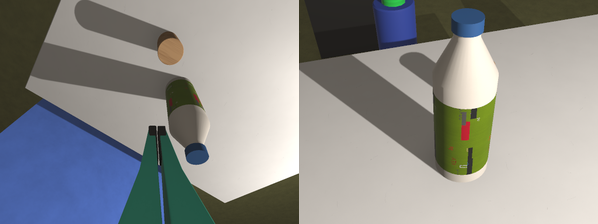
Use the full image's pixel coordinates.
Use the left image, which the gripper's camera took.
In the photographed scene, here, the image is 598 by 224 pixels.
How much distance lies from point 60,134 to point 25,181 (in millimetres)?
192

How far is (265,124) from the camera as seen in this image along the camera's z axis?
0.421 meters

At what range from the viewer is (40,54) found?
13.21 inches

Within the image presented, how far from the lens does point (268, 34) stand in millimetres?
298

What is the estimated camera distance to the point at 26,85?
0.379 metres

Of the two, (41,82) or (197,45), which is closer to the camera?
(197,45)

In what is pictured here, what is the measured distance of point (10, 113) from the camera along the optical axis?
1408mm

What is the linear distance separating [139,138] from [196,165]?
0.753 feet

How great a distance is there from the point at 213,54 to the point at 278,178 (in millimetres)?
544

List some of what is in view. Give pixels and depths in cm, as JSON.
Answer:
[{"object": "cylinder", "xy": [169, 48], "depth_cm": 24.8}, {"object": "bottle", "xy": [187, 119], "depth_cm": 23.2}]

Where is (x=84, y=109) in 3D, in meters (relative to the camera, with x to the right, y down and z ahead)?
(-0.175, -0.006, 0.415)

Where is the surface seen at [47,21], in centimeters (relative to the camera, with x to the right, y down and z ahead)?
(-64.4, -57.1, 97.6)

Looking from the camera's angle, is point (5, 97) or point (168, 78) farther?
point (5, 97)

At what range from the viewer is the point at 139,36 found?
1.011 ft

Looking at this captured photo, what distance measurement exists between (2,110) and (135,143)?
1.575 m

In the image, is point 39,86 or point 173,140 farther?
point 173,140

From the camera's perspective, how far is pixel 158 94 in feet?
1.248

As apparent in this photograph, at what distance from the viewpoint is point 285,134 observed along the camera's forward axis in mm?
439
